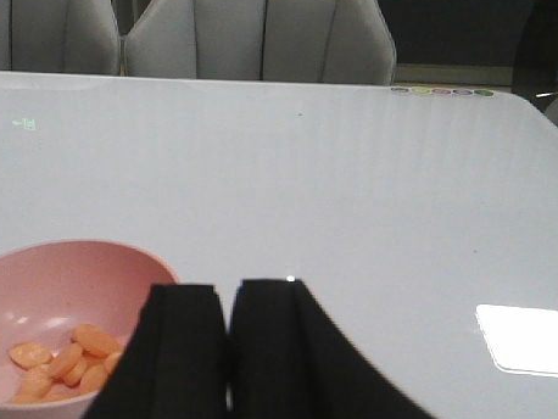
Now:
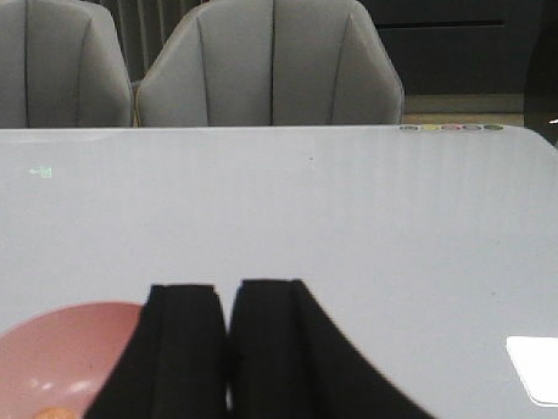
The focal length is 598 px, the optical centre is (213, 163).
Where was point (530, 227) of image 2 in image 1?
[515, 189]
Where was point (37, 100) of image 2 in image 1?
[21, 43]
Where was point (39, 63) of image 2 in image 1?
[25, 6]
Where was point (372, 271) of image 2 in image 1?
[355, 225]
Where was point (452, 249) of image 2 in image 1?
[436, 207]
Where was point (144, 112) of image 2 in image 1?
[132, 61]
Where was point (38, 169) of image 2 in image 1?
[20, 112]
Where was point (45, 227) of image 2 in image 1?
[26, 168]
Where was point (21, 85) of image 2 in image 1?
[5, 28]
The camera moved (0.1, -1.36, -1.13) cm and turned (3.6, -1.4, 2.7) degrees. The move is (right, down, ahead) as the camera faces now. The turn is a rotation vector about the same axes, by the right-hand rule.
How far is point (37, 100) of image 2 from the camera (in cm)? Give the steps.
In image 1: (21, 43)
Lens distortion: small
With the camera's turn undone = (21, 43) rotated by (-3.6, 1.4, -2.7) degrees = (34, 91)
Disparity in y = 91 - 100 = -9 px, too small to triangulate
Estimated depth: about 123.7 cm
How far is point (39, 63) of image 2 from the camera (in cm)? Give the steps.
In image 1: (25, 6)
Lens distortion: small
With the camera's turn undone = (25, 6) rotated by (-3.6, 1.4, -2.7) degrees = (37, 55)
Disparity in y = 55 - 63 = -8 px, too small to triangulate
Estimated depth: about 122.2 cm
